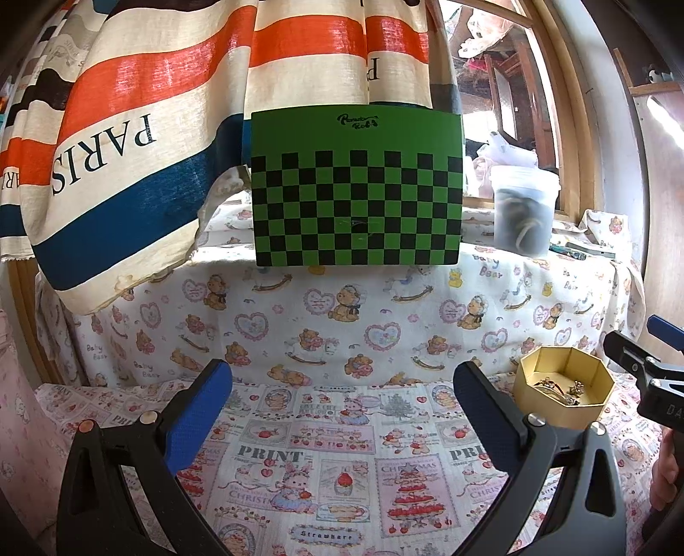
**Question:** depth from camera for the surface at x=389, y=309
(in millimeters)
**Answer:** 248 millimeters from the camera.

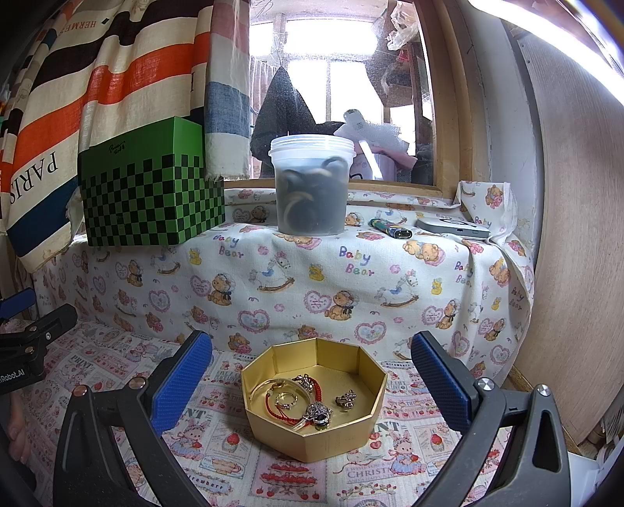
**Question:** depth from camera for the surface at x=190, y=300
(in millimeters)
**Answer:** 257 millimeters from the camera.

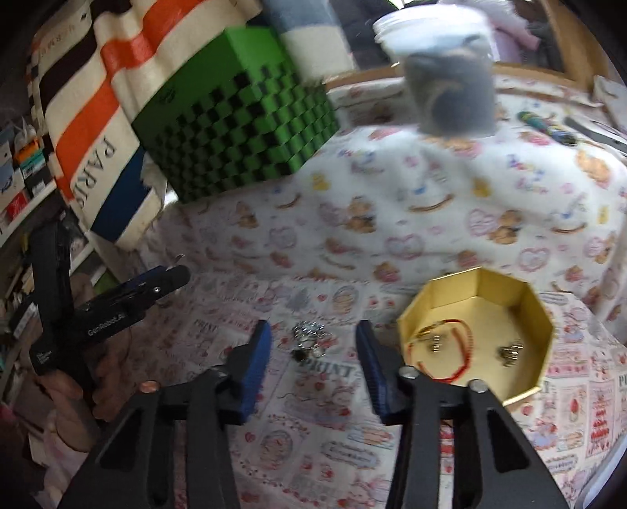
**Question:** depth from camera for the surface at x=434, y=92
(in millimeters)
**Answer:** 123 millimeters from the camera.

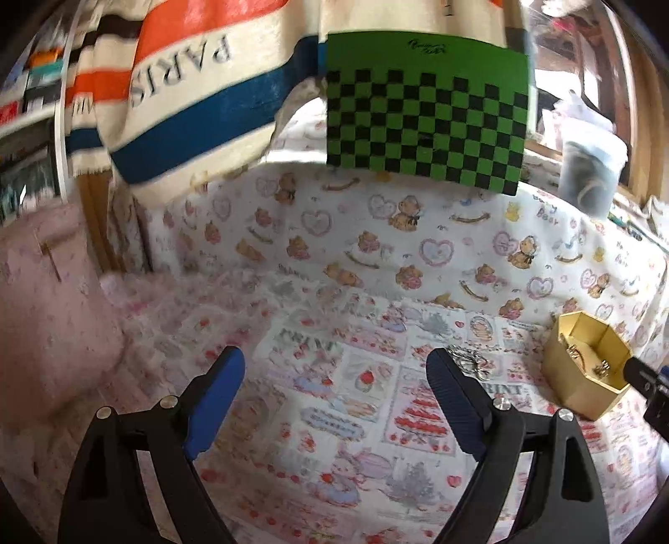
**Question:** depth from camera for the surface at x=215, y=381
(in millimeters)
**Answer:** 80 millimeters from the camera.

